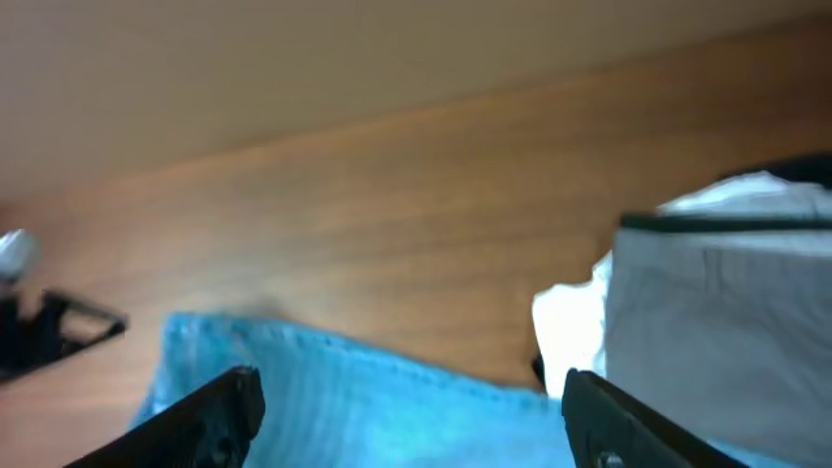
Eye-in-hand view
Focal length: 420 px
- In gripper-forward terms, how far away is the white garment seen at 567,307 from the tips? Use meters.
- Approx. 0.292 meters.
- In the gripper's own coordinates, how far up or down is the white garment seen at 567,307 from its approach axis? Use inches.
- 7.0 inches down.
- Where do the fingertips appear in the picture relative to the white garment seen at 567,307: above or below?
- Below.
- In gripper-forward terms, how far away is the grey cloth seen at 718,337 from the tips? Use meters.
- Approx. 0.230 meters.
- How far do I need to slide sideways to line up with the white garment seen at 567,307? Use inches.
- 6.2 inches to the right.
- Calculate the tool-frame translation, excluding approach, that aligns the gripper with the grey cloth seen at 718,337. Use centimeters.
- 27.1 centimeters to the right / 16.8 centimeters down.
